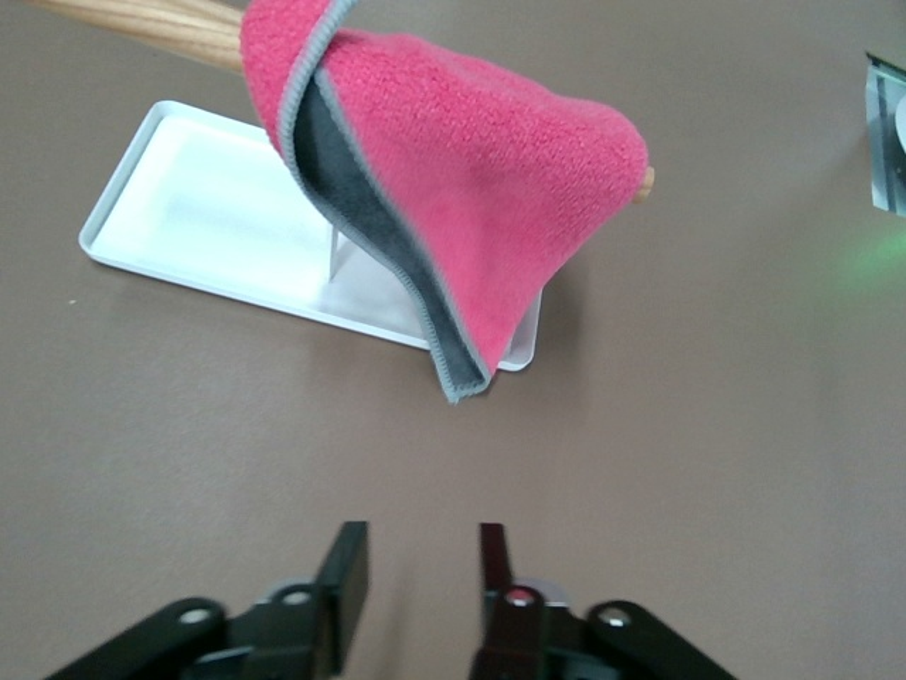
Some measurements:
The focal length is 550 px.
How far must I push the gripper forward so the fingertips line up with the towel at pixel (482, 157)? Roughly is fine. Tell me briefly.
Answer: Still 4 cm.
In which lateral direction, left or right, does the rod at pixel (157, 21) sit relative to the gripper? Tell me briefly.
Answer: Left.
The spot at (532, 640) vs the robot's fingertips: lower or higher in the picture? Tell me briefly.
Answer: In the picture, the spot at (532, 640) appears lower than the robot's fingertips.
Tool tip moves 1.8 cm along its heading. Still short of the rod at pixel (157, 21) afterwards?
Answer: Yep
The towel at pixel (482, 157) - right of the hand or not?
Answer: Yep
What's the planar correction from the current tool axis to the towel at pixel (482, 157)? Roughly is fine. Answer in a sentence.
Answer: It's 2 cm right and 13 cm up.
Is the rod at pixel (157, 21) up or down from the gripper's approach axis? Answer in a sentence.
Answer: The gripper should go up.
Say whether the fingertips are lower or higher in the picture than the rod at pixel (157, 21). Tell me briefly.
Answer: In the picture, the fingertips appear lower than the rod at pixel (157, 21).
